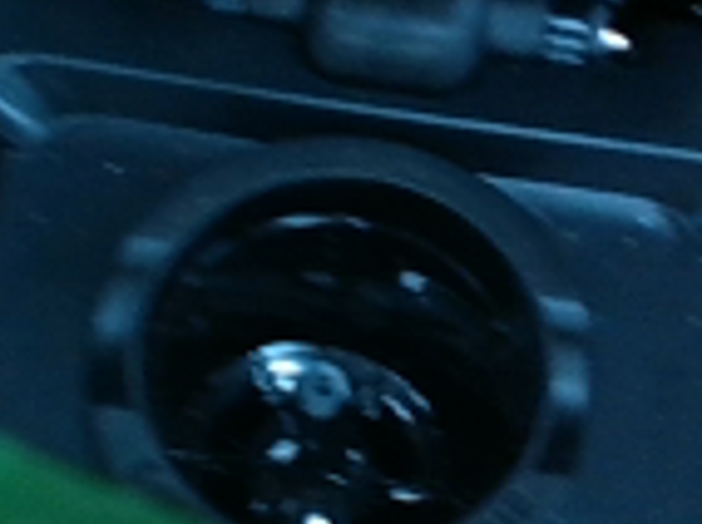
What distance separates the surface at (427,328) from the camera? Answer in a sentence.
The surface at (427,328) has a depth from the camera of 206 mm.
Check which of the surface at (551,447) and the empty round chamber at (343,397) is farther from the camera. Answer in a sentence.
Looking at the surface at (551,447) and the empty round chamber at (343,397), the one further back is the empty round chamber at (343,397).
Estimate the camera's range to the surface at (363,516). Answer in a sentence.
From the viewpoint of this photo, the surface at (363,516) is 214 mm away.
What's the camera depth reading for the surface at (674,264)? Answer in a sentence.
The surface at (674,264) sits 197 mm from the camera.
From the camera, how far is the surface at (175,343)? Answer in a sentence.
The picture puts the surface at (175,343) at a depth of 190 mm.
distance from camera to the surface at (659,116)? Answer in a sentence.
From where the picture was taken, the surface at (659,116) is about 195 mm away.
